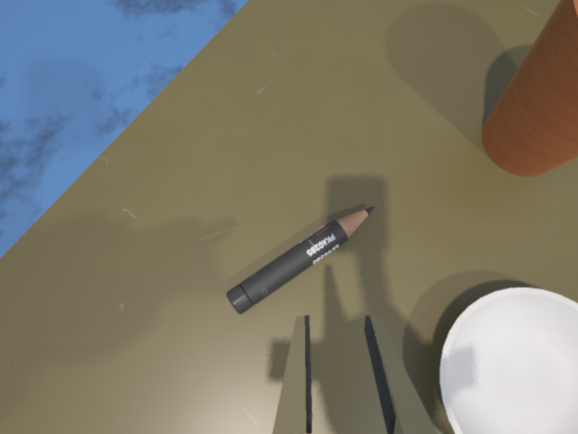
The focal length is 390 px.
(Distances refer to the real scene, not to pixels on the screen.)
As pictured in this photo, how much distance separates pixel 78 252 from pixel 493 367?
0.24 metres

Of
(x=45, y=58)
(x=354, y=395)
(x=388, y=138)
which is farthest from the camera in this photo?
(x=45, y=58)

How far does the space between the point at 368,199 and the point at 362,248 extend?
0.03 m

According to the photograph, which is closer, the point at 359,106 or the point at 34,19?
the point at 359,106

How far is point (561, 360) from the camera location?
0.661ft

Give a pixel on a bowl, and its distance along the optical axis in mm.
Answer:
[526, 373], 201 mm

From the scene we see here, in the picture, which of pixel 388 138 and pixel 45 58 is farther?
pixel 45 58

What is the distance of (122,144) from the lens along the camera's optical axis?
254 millimetres

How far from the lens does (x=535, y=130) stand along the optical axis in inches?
7.64

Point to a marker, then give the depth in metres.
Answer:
[294,261], 0.212 metres

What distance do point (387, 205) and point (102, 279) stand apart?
17.5cm

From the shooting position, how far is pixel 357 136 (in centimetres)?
25.0

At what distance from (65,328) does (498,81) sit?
31.2 centimetres

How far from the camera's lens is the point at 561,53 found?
158 millimetres

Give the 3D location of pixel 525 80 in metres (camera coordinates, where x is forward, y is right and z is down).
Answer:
(0.187, 0.116, -0.067)

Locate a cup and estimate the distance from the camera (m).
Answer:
[556,89], 0.168 m

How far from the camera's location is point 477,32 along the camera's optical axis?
0.890 feet

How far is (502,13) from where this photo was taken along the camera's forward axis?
0.28 m

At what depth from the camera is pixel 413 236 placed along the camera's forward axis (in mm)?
229

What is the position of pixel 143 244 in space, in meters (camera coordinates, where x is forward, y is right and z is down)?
(0.233, -0.087, 0.017)
